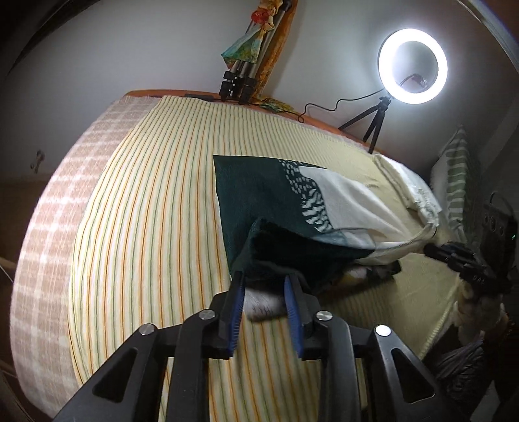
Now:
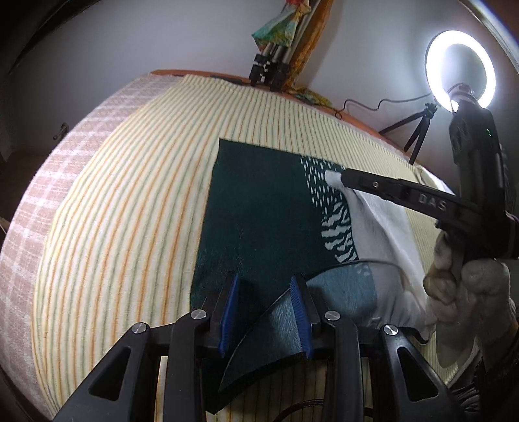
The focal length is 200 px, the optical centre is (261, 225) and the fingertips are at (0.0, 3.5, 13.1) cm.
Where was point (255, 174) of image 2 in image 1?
[246, 179]
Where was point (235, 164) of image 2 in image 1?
[229, 174]
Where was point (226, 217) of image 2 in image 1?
[233, 220]
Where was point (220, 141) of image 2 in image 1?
[213, 156]
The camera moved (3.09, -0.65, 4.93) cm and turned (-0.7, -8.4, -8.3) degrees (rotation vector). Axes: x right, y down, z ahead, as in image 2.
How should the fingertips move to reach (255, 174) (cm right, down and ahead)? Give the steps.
In image 1: (246, 179)
Lens distortion: small
With the camera's turn undone = (246, 179) rotated by (0.7, 8.4, 8.3) degrees = (282, 177)
Shift in x = 282 − 255 = 27 px
Pixels from centre = 282 − 261 = 21 px
Depth = (focal length × move right − pixels from centre × move ahead) ÷ shift = (200 × 3.09 − 21 × 4.93) ÷ 27 = (618 − 103.53) ÷ 27 = 514.47 ÷ 27 = 19.1 cm
Right of the camera ≈ -0.6 cm
Down from the camera ≈ -5.0 cm
From the fingertips = (right, down, depth) − fingertips = (-0.6, -5.0, 19.1) − (0.0, 3.5, 13.1) = (-0.6, -8.5, 6.0) cm
If I closed now, would that point be between the fingertips? no
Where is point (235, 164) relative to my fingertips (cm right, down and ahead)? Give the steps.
In image 1: (229, 174)
Lens distortion: small
With the camera's turn undone = (229, 174) rotated by (0.7, 8.4, 8.3) degrees = (266, 170)
Shift in x = 266 − 235 = 31 px
Pixels from centre = 266 − 261 = 5 px
Depth = (focal length × move right − pixels from centre × move ahead) ÷ shift = (200 × 3.09 − 5 × 4.93) ÷ 31 = (618 − 24.65) ÷ 31 = 593.35 ÷ 31 = 19.1 cm
Right of the camera ≈ -2.6 cm
Down from the camera ≈ -6.1 cm
From the fingertips = (right, down, depth) − fingertips = (-2.6, -6.1, 19.1) − (0.0, 3.5, 13.1) = (-2.6, -9.6, 6.0) cm
If I closed now, would that point be between the fingertips? no
